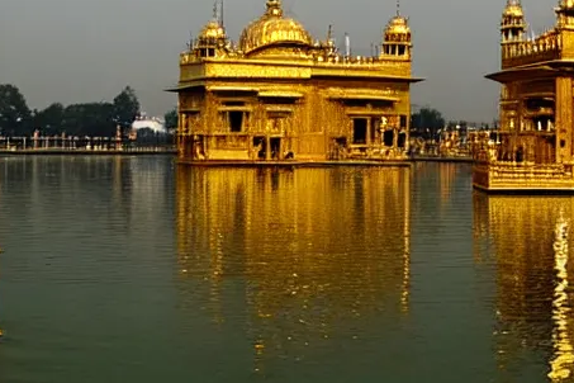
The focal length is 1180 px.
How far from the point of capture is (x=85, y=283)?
20101mm

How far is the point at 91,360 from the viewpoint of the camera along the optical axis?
14083 millimetres

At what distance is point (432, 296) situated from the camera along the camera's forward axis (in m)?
18.7

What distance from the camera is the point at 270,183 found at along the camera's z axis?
50.9 meters

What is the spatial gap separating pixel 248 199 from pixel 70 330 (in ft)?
79.6

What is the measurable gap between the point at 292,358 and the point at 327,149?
205 ft

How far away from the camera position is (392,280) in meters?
20.3

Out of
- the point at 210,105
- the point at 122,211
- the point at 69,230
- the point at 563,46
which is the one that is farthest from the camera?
the point at 210,105

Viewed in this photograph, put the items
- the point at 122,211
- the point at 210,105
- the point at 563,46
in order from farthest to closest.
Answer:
the point at 210,105, the point at 563,46, the point at 122,211

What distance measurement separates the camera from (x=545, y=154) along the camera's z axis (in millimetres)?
45708

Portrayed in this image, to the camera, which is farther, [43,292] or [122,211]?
[122,211]

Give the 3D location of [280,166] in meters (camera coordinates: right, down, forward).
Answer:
(-0.37, -1.45, 69.48)

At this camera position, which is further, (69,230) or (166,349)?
(69,230)

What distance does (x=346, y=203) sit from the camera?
38570 millimetres

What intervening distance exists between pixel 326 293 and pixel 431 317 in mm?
2439

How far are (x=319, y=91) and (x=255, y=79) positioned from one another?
5008 mm

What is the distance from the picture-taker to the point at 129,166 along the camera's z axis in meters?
76.5

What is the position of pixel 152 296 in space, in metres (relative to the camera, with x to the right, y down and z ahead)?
(-2.10, 1.63, 18.62)

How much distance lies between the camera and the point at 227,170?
6478 centimetres

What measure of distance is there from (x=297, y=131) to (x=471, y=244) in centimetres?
4892

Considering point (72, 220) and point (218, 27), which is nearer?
point (72, 220)

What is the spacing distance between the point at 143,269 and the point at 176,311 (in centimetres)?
477

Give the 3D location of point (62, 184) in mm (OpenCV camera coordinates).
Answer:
(-9904, -314, 52586)
